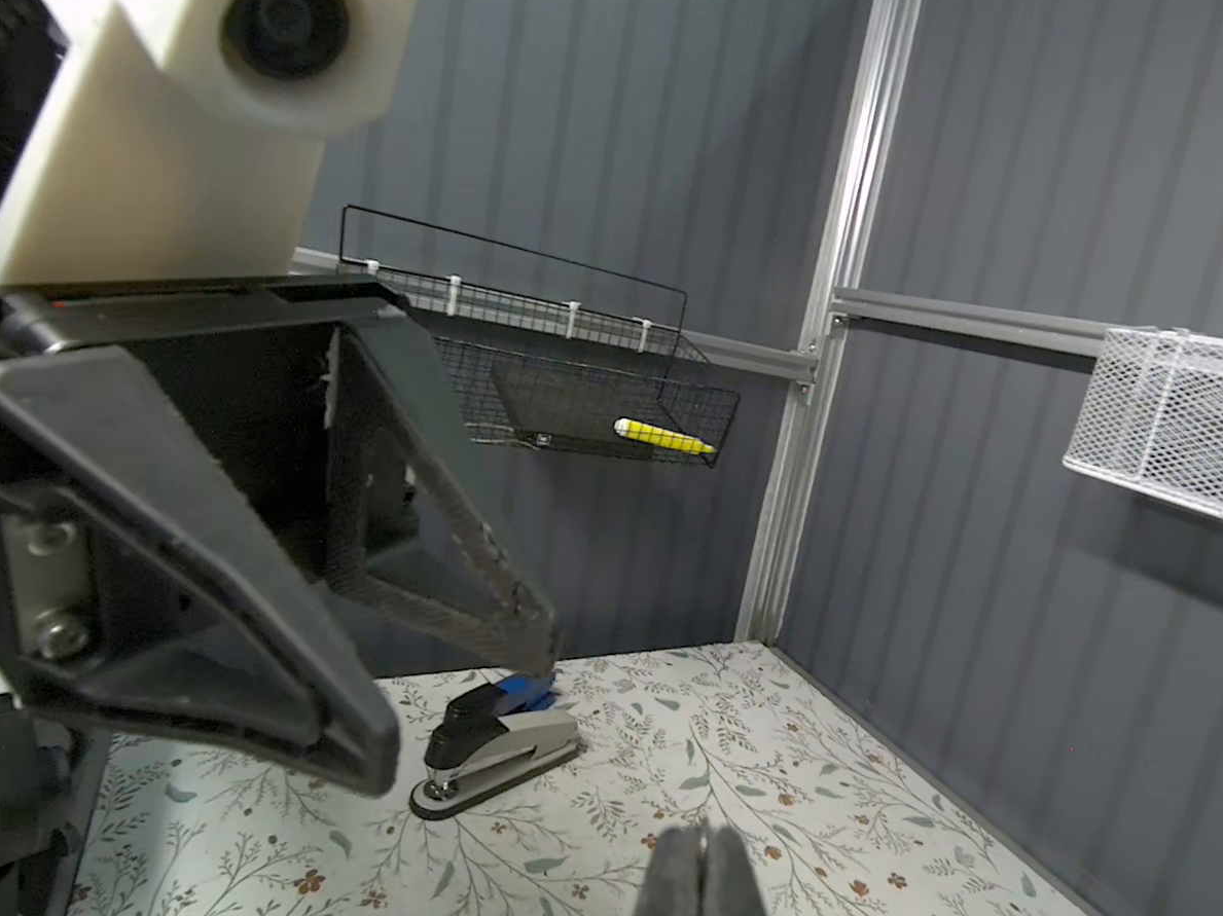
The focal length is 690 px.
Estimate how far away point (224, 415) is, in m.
0.144
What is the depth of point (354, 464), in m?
0.161
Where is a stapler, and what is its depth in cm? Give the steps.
Position in the image: (502, 738)
Edge pixels: (459, 696), (505, 789)
Size in the image = √((505 - 459)² + (789 - 696)²) = 104 px
Physical size ≈ 8.5 cm
Depth = focal length × physical size / size in the image = 690 × 8.5 / 104 = 56.4 cm
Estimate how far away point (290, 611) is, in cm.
10.7
